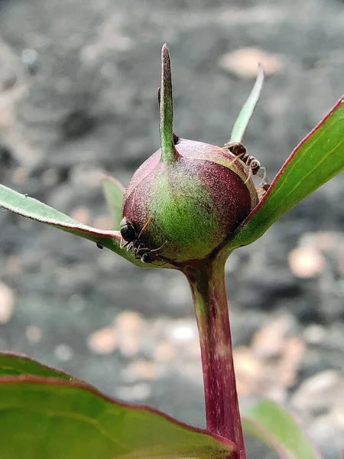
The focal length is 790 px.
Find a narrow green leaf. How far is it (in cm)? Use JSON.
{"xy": [167, 109], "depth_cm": 12.2}
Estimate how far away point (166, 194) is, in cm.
12.4
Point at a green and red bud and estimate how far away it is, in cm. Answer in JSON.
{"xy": [185, 193], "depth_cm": 12.4}
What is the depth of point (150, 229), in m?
0.126
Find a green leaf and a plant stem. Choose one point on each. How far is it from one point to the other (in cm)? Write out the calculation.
Green leaf: at (248, 108), depth ≈ 15.4 cm
Plant stem: at (217, 350), depth ≈ 13.6 cm
Offset across the image ≈ 4.5 cm
Depth offset = 15.4 - 13.6 = 1.8 cm
Distance = √(offset across the image² + depth offset²) = √(4.5² + 1.8²) = 4.8 cm
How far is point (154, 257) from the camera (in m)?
0.130
